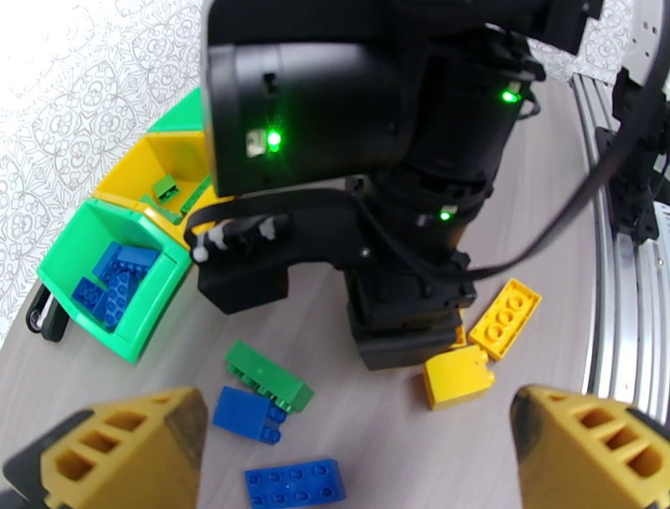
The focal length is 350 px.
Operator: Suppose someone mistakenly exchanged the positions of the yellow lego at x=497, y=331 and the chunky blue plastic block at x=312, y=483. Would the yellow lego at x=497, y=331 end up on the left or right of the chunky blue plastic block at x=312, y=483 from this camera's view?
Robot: left
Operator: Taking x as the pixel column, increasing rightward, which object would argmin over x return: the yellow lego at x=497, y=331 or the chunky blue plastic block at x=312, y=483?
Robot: the chunky blue plastic block
